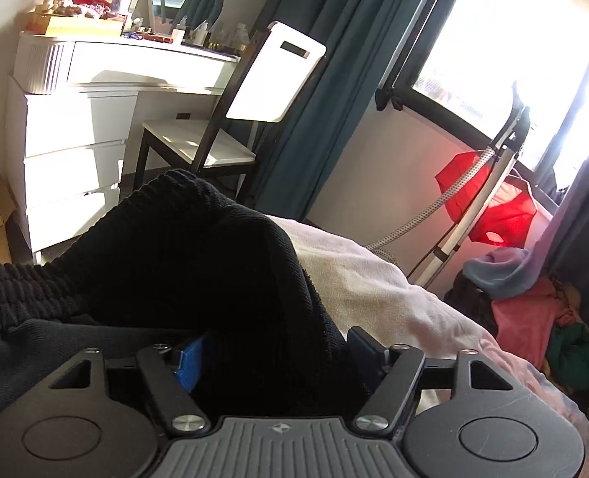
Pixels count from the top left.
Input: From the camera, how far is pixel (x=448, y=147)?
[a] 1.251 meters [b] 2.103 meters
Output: [a]
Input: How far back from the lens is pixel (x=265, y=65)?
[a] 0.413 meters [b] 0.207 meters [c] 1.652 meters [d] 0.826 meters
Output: [d]
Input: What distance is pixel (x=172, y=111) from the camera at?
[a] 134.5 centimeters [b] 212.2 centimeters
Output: [a]
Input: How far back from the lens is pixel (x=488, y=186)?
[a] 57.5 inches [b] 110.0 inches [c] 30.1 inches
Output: [c]
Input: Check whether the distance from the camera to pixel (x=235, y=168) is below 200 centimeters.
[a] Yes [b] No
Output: [a]
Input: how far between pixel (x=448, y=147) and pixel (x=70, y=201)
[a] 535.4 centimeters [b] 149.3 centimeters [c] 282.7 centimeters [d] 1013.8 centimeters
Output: [b]
